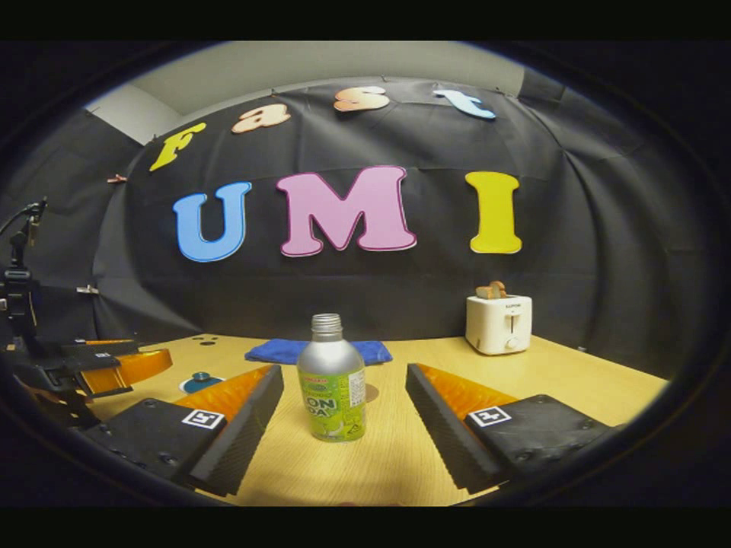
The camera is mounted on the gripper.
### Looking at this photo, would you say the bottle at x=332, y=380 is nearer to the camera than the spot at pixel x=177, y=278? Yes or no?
yes

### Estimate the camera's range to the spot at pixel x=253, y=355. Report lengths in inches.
21.0in

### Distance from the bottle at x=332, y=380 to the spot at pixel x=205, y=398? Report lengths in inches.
5.3in

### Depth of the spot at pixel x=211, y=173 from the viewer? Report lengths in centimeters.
64.2cm

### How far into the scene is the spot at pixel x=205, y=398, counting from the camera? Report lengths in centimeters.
8.6cm

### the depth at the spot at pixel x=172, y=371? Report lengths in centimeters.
39.0cm

